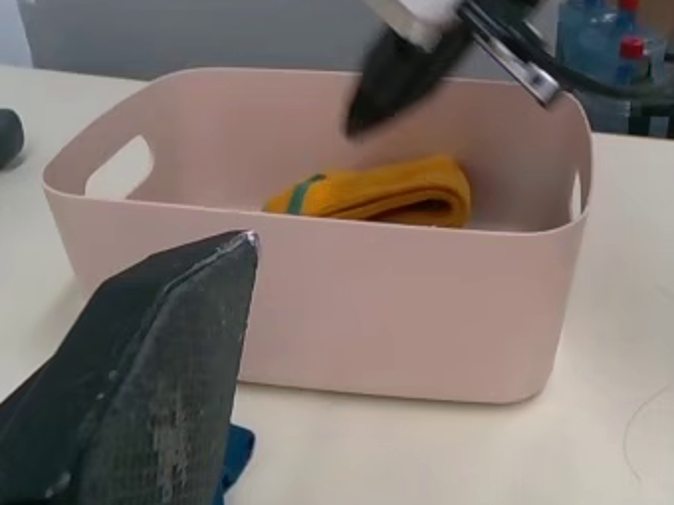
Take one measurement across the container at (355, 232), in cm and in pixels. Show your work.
Real size ≈ 20.6 cm
Opposite edges: (53, 212), (578, 248)
Apparent size = √((578 − 53)² + (248 − 212)²) = 526 px
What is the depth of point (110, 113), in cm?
39.3
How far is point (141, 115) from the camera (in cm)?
42.2
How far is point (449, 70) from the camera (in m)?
0.310
